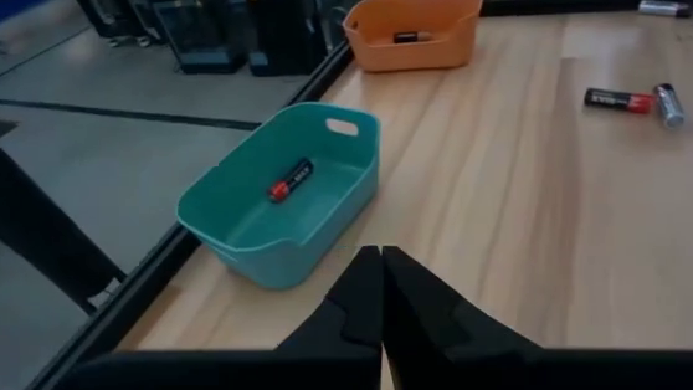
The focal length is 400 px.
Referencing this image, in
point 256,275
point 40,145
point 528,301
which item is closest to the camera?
point 528,301

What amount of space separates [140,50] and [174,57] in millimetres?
535

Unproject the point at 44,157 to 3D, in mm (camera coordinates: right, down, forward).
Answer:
(-1788, -224, 2327)

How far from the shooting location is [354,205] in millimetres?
306

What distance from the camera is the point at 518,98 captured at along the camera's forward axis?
1.294 feet

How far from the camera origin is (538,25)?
49.3cm

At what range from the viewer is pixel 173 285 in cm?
31.0

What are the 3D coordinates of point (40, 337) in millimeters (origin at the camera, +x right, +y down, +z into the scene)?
(-1069, 497, 1373)

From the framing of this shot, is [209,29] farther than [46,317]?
Yes

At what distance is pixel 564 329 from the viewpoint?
22.6 centimetres

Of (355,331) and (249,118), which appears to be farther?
(249,118)

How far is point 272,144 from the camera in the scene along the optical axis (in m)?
0.347

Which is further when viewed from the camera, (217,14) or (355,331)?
(217,14)

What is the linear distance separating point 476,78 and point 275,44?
2.211 metres

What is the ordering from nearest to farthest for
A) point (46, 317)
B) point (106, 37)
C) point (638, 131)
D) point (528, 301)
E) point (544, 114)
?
point (528, 301) < point (638, 131) < point (544, 114) < point (46, 317) < point (106, 37)

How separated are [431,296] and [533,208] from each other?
0.818 ft

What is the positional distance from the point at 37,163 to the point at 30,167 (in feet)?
0.138

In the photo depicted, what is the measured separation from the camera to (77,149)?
7.554 ft

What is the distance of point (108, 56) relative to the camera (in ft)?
11.318

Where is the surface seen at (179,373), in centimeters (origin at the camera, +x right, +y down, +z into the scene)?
(-1.4, 1.5, 3.4)

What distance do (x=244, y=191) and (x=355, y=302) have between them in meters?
0.278

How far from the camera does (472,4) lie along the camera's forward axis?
46.6 centimetres

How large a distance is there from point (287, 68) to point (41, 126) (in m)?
1.739
